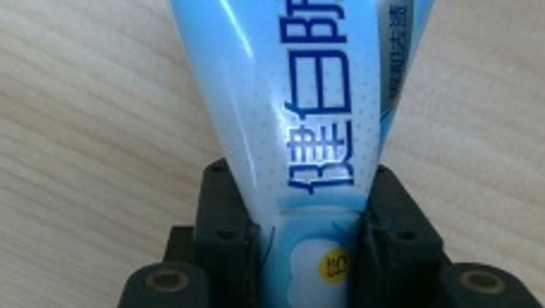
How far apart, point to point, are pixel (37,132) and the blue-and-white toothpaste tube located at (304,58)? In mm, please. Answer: around 106 mm
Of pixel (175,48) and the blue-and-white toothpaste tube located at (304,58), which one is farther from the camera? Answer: pixel (175,48)
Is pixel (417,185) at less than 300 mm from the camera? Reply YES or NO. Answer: YES
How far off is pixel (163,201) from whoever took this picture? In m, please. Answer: around 0.154 m
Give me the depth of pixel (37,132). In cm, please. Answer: around 14.9 cm
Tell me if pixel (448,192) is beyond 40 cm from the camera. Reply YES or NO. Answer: NO
